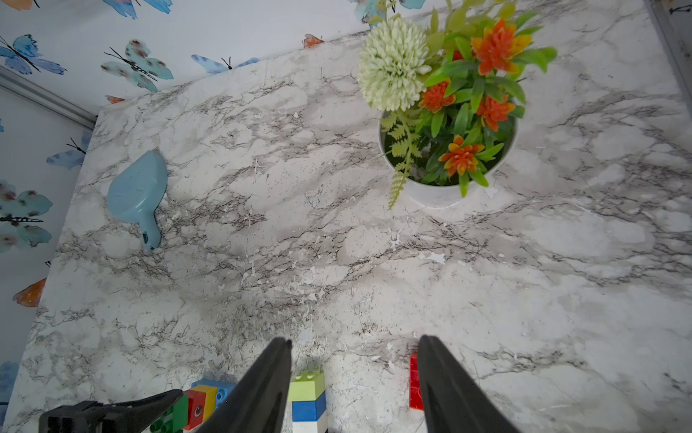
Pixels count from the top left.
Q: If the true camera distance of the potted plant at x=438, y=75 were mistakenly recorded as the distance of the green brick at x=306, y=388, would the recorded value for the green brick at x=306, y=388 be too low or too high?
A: too low
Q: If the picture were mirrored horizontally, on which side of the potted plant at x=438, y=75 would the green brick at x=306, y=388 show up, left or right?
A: right
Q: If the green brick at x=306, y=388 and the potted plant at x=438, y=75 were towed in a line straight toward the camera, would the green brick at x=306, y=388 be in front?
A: no
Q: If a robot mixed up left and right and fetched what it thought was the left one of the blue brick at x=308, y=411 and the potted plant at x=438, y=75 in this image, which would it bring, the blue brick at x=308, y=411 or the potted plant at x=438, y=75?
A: the potted plant
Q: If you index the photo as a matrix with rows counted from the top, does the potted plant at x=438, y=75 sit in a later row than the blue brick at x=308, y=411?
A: no
